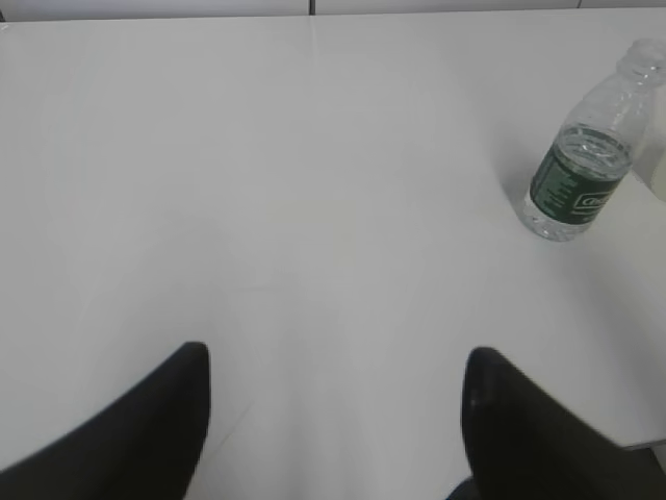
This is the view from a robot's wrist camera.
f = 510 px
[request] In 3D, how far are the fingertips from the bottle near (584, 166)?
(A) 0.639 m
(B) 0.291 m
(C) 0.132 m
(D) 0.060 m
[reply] B
